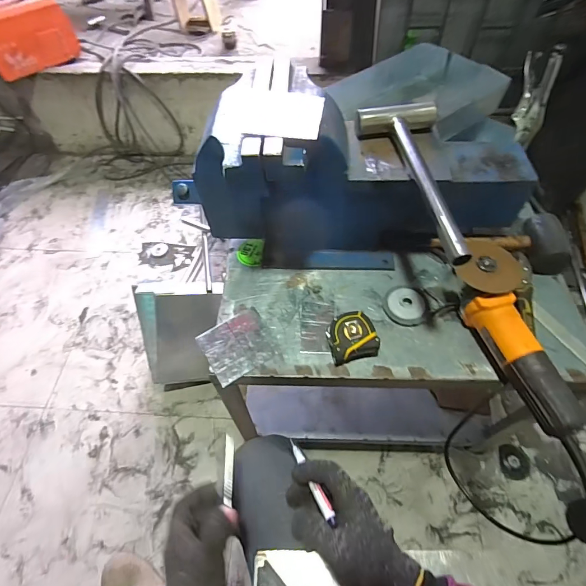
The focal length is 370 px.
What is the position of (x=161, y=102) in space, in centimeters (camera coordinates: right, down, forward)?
(-53.1, -76.8, 149.1)

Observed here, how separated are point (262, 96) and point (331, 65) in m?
1.035

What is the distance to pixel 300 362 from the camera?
575mm

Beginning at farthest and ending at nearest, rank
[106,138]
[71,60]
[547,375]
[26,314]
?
[106,138]
[71,60]
[26,314]
[547,375]

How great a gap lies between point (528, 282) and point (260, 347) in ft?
1.510

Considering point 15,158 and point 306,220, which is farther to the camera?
point 15,158

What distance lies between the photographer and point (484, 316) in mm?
548

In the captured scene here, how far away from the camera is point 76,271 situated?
1.369m

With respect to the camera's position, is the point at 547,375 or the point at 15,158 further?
the point at 15,158

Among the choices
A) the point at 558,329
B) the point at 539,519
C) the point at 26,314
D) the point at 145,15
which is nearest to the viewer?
the point at 558,329

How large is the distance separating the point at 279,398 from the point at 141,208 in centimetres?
104.9

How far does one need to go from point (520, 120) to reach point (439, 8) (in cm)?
87.6

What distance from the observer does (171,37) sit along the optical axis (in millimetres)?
1836

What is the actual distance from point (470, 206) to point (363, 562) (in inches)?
21.13

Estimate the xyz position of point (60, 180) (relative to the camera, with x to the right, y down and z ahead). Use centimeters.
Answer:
(-101.4, -49.2, 160.8)

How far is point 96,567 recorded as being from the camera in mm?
862

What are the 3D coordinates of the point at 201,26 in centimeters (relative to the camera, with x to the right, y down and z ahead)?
(-46.7, -136.2, 188.4)

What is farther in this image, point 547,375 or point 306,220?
point 306,220

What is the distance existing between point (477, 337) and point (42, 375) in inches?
47.53

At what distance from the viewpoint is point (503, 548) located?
84.2cm

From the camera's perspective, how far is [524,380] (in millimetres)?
494

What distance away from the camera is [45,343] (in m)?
1.193

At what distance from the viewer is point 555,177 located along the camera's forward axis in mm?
1361
